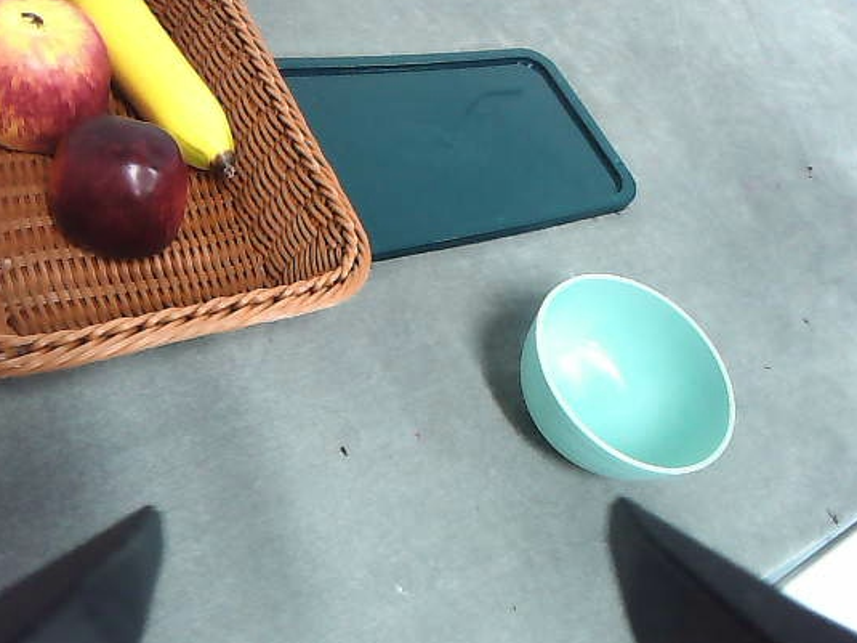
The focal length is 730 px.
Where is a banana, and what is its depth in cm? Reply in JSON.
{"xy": [154, 72], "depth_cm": 38.2}
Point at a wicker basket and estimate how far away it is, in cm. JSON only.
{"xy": [4, 299], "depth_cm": 33.6}
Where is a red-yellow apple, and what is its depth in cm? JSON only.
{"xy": [29, 53], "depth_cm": 32.9}
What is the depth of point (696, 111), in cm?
65.5
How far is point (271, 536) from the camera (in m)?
0.333
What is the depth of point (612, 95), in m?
0.622
